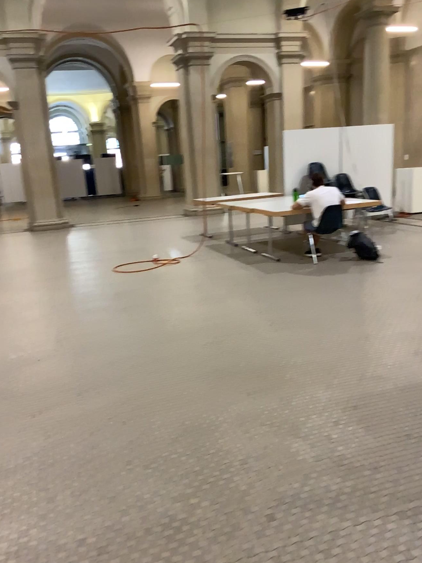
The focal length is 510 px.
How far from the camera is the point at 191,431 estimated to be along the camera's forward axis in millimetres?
2961

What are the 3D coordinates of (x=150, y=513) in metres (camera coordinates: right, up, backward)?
(-0.27, -1.04, -2.28)

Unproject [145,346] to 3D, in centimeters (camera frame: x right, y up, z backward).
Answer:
(-56, -55, -436)

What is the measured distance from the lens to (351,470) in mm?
2495

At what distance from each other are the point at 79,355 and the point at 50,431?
1201 mm

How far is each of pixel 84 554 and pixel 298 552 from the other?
2.80 feet

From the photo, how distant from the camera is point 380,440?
2.73 m

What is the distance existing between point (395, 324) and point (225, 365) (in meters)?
1.61

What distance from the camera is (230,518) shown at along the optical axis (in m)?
2.22

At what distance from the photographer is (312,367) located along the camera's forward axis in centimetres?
373

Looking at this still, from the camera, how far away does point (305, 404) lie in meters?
3.19

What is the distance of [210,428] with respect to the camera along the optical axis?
2.97 meters

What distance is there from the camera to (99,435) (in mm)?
2986

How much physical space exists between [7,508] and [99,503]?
1.42 feet

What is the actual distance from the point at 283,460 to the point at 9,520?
1.32 meters

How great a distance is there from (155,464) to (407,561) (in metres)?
1.26

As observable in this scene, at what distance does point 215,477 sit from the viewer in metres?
2.51

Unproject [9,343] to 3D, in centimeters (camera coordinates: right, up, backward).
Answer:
(-181, -56, -463)
